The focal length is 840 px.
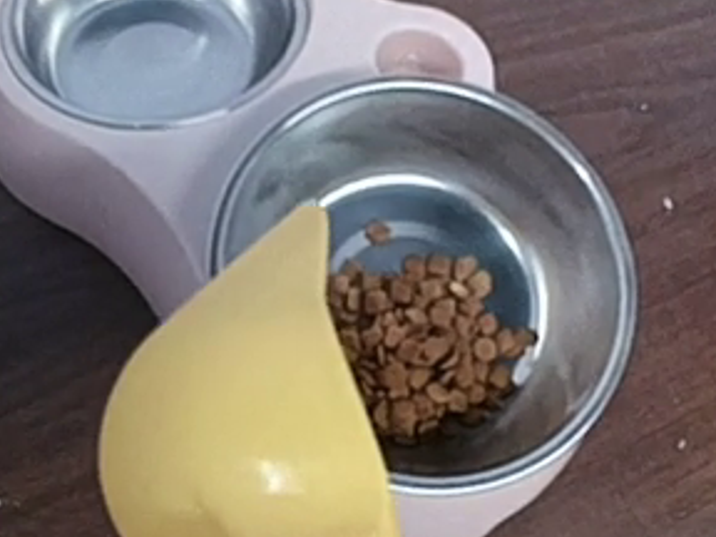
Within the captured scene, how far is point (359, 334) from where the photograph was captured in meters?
0.28

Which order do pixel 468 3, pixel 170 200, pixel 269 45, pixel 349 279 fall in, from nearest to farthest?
pixel 170 200
pixel 349 279
pixel 269 45
pixel 468 3

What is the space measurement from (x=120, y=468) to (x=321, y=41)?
22.0 cm

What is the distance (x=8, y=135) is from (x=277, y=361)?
21.5 cm

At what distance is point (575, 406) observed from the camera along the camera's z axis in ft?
0.85

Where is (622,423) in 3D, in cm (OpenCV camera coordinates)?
(10.6, 6.1, 32.0)

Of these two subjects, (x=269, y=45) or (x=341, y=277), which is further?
(x=269, y=45)

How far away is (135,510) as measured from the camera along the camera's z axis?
4.84 inches

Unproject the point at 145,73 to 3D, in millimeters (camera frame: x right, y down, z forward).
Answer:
(-88, -83, 339)

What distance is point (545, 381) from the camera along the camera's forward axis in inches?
11.15

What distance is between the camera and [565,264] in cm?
29.3

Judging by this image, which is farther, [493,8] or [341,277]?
[493,8]

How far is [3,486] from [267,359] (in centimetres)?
19.8

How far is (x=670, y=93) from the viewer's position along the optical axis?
1.309 ft

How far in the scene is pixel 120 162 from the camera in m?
0.27

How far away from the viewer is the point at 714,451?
32.2 cm

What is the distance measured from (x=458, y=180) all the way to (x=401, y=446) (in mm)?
99

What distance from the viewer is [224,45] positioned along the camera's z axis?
0.35 meters

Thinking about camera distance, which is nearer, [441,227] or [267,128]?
[267,128]

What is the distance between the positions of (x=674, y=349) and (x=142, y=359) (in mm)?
269

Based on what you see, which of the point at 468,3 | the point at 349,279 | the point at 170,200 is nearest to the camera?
the point at 170,200

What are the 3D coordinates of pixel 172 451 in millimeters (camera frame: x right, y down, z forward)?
(-27, 26, 118)

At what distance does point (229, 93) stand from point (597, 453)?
0.21m
